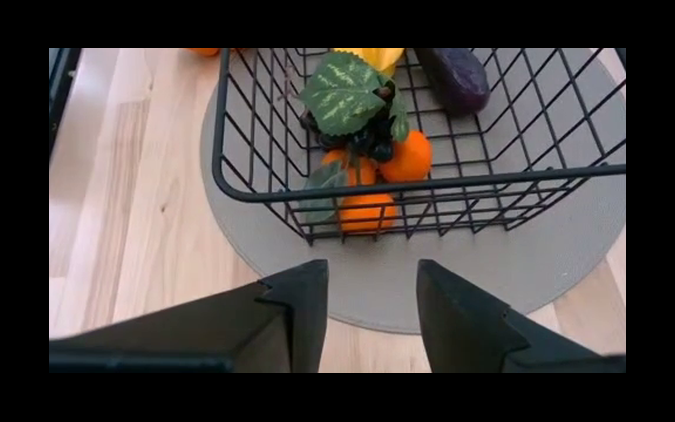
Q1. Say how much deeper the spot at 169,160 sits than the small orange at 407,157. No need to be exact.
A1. Approximately 3 inches

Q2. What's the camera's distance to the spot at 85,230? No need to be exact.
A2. Approximately 12 inches

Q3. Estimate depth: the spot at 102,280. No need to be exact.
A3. Approximately 11 inches

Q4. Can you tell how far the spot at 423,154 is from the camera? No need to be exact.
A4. Approximately 10 inches

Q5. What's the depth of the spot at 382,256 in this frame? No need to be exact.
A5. Approximately 11 inches

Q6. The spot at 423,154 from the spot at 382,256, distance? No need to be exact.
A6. Approximately 3 inches

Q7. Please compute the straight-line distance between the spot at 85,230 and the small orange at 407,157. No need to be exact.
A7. Approximately 10 inches

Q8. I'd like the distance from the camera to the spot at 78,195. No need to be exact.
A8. Approximately 13 inches

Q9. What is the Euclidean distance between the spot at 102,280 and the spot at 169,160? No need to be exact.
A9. Approximately 5 inches

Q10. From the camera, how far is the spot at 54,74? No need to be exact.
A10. Approximately 16 inches

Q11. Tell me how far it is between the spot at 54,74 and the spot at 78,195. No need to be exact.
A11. Approximately 6 inches

